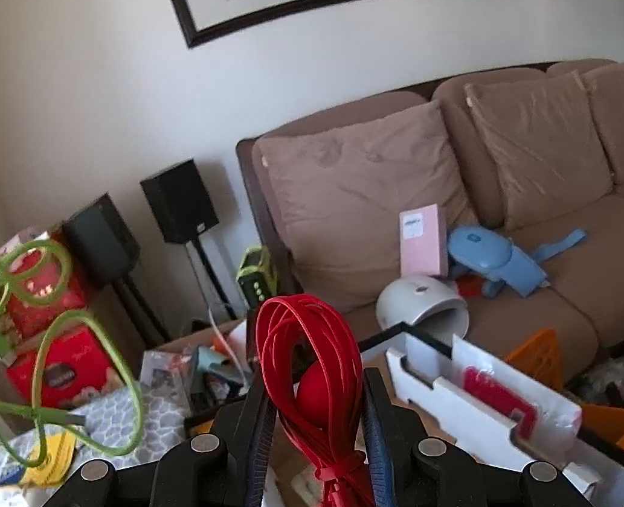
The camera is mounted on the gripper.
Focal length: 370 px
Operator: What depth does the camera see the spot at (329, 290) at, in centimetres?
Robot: 92.7 cm
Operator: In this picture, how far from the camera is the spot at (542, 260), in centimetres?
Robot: 80.4 cm
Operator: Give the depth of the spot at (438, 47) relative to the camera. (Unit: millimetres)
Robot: 1198 mm
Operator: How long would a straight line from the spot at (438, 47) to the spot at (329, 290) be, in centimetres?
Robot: 101.7 cm
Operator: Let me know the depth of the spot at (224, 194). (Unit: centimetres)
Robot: 123.5 cm
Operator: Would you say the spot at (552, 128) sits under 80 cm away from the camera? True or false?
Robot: false
